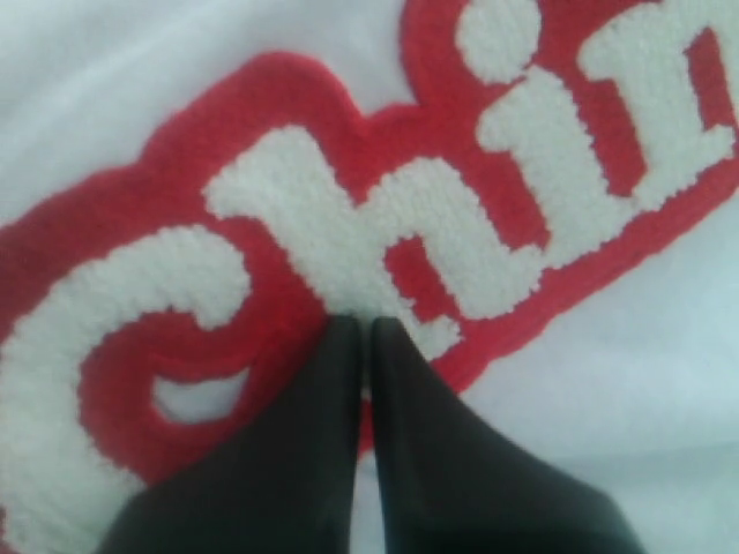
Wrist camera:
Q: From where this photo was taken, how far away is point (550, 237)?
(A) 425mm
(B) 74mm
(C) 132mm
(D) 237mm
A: C
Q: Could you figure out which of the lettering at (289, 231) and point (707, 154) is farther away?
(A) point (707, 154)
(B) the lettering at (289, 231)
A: A
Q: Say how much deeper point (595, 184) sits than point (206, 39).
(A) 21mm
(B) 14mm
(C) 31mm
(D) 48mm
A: C
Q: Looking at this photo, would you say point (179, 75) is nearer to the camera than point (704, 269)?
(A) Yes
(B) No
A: A
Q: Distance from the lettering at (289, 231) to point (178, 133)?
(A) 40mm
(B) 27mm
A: B
